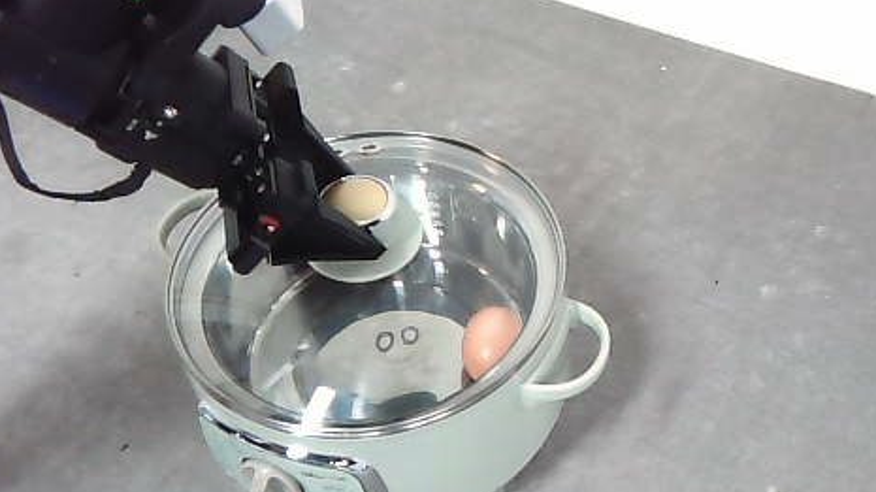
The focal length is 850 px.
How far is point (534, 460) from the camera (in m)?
0.588
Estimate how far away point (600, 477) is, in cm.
58.1
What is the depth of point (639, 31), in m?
0.870
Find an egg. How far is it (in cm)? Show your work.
Pixel: (490, 338)
Endpoints: (463, 359), (513, 310)
Size in pixels = √((513 − 463)² + (359 − 310)²) = 70 px
True size ≈ 4.6 cm
Distance from the camera = focal length × true size / size in pixels = 850 × 4.6 / 70 = 55.9 cm
